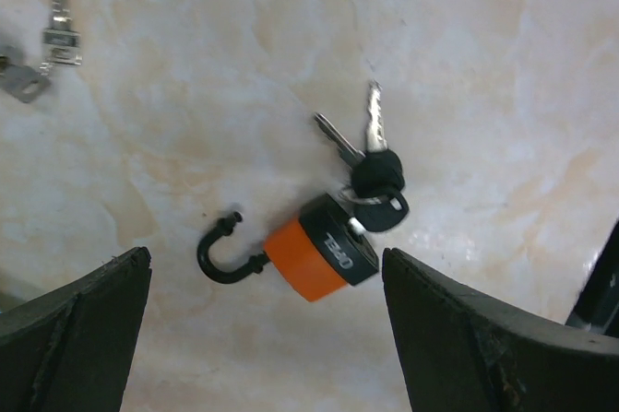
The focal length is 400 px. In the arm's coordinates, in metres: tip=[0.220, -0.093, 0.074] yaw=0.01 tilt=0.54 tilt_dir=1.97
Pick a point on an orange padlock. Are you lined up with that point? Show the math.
Orange padlock: pixel (320, 260)
Spot straight below the gripper: (293, 201)
Gap right in the picture ≈ 0.018 m
Gap up in the picture ≈ -0.021 m
Picture right, in the arm's axes = (cos(yaw), sin(yaw)) = (cos(0.01), sin(0.01)) = (1.000, 0.010)
Picture up, in the arm's axes = (-sin(yaw), cos(yaw)) = (-0.010, 1.000)
Move = gap right × picture right + gap up × picture up = 0.018 × (1.000, 0.010) + (-0.021) × (-0.010, 1.000) = (0.018, -0.021) m
Goal = tip + move = (0.220, -0.093) + (0.018, -0.021) = (0.238, -0.114) m
Length of the move = √(0.018² + (-0.021)²) = 0.028 m
Lined up (within 0.02 m)? 0.028 ≥ 0.02, so no
